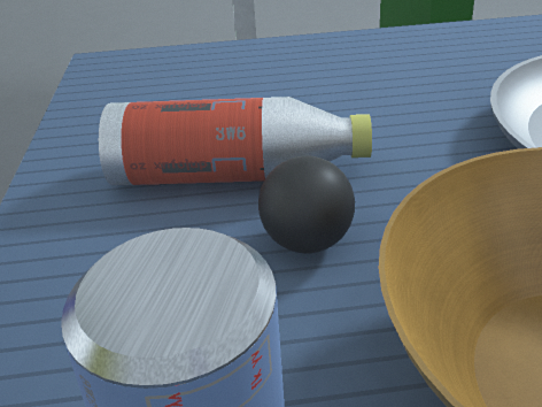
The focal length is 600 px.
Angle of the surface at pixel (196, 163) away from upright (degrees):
1
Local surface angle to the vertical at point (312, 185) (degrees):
56
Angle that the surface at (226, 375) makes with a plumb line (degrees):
0
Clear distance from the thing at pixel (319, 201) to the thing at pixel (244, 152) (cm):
2.1
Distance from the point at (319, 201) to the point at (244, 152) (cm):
8.6
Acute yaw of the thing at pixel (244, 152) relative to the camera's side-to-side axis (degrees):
2
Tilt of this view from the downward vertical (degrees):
54
